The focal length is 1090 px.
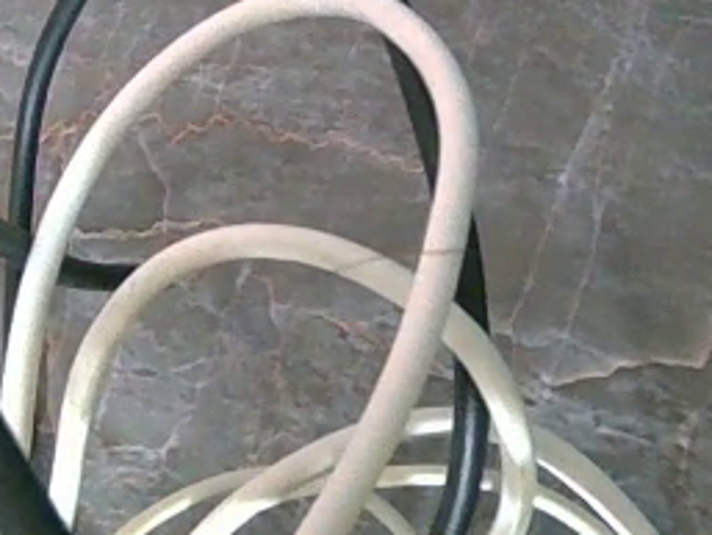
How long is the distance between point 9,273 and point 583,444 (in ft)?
0.287

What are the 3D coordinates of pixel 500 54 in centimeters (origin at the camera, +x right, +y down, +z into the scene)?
(1.8, -2.6, 13.0)

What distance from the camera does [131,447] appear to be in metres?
0.138

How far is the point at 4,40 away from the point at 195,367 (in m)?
0.077

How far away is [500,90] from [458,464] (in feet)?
0.159

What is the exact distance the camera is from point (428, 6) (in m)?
0.138

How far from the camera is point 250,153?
14.5 centimetres

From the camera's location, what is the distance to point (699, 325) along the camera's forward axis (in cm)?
10.6

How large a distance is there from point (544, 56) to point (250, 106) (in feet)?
0.139

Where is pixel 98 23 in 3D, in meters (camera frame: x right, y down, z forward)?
(-0.040, -0.038, 0.171)

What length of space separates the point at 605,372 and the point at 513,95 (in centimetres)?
3.6

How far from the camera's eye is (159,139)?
15.5 cm

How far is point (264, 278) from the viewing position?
0.447ft

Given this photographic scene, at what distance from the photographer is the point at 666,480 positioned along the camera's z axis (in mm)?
103

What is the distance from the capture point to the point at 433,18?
0.137m

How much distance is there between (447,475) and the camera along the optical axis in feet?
0.337

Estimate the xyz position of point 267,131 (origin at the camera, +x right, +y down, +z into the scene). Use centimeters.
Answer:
(-1.2, -1.8, 14.5)
